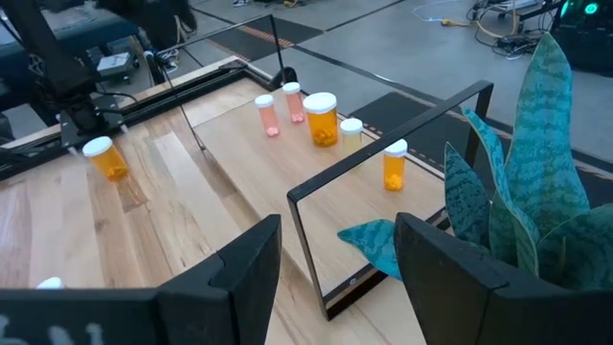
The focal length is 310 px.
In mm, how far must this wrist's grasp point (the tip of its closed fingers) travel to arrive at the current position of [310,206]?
261

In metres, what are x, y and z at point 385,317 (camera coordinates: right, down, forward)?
(0.074, 0.142, 0.305)

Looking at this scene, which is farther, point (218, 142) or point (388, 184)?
point (218, 142)

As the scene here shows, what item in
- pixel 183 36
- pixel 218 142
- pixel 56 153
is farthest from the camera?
pixel 56 153

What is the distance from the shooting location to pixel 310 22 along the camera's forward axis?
156.83 inches

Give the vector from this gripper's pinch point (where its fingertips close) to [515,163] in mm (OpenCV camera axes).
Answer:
(120, -25, 87)

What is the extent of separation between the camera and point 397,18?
3591 millimetres

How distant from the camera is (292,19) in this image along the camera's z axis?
421.4cm

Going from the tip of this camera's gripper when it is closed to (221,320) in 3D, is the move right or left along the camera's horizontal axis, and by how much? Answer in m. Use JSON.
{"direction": "left", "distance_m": 0.026}

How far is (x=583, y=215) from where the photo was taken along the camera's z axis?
6.83 inches

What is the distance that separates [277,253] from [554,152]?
201 millimetres

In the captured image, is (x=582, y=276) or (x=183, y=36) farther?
(x=183, y=36)

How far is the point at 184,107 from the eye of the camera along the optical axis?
28.37 inches

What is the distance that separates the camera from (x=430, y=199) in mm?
348

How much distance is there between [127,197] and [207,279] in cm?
52.7

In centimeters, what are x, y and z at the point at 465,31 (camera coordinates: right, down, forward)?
(150.7, -139.4, 300.9)

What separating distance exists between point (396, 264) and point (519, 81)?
259.4 cm

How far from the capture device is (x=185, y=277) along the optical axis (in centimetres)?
6.3

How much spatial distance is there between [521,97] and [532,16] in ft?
10.543

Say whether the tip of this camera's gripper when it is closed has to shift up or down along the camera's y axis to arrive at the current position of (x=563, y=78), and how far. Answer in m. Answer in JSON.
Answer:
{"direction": "up", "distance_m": 0.078}

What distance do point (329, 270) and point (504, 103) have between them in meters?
2.187

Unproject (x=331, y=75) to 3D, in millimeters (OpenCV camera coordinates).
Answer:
(187, -868, 2734)

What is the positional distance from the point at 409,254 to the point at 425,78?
2611 mm

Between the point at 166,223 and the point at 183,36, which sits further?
the point at 166,223

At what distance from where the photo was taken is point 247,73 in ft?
2.589

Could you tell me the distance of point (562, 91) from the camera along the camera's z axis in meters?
0.191

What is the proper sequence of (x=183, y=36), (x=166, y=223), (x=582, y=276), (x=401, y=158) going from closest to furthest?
1. (x=582, y=276)
2. (x=401, y=158)
3. (x=183, y=36)
4. (x=166, y=223)
